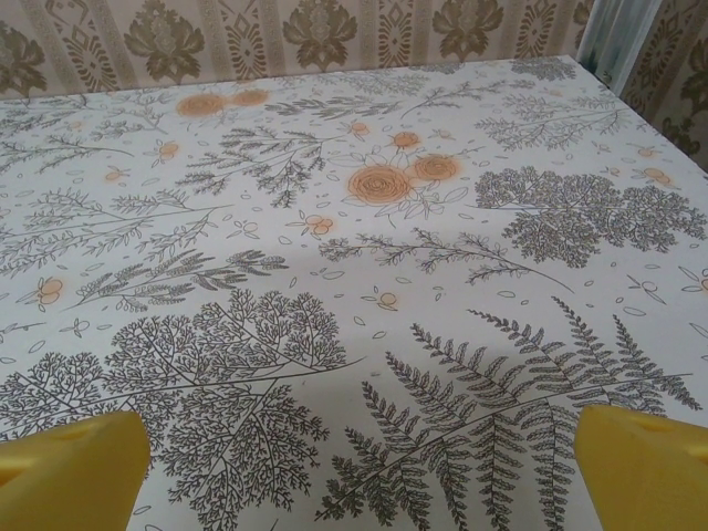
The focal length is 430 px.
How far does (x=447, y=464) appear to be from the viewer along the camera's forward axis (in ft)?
0.528

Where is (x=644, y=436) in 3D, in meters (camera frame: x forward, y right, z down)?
(0.074, 0.050, 0.030)

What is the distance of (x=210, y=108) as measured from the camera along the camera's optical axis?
13.81 inches

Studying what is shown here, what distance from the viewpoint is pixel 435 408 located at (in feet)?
0.577

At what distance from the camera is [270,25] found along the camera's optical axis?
15.51 inches

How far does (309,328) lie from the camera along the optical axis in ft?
0.669

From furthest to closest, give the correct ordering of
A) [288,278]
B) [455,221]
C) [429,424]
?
[455,221] > [288,278] > [429,424]

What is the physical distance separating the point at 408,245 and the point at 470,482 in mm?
124

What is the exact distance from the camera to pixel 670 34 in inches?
14.82

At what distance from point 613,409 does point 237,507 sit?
129mm

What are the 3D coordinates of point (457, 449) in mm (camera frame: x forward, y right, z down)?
(165, 38, 71)

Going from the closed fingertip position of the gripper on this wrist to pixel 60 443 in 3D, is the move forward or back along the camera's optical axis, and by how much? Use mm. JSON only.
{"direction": "back", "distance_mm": 17}

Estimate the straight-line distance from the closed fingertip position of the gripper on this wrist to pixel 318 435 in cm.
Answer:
8.4

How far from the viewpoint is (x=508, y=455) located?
16.3 centimetres

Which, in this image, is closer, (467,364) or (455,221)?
(467,364)

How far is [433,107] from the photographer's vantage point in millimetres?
345

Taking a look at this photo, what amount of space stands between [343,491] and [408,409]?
0.132ft

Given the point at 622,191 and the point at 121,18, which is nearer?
the point at 622,191

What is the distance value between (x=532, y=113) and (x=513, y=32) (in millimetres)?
146

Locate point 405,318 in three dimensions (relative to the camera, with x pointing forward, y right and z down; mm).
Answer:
(207, 23, 25)

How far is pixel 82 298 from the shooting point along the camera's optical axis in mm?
219

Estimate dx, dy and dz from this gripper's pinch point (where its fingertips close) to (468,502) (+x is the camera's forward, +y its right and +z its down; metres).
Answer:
(0.059, 0.038, 0.049)

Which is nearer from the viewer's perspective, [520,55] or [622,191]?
[622,191]

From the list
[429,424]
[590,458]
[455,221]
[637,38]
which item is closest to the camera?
[590,458]

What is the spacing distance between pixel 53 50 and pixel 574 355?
478mm

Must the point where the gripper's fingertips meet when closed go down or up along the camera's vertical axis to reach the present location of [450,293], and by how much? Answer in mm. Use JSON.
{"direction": "up", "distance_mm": 21}

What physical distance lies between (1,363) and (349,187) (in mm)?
200
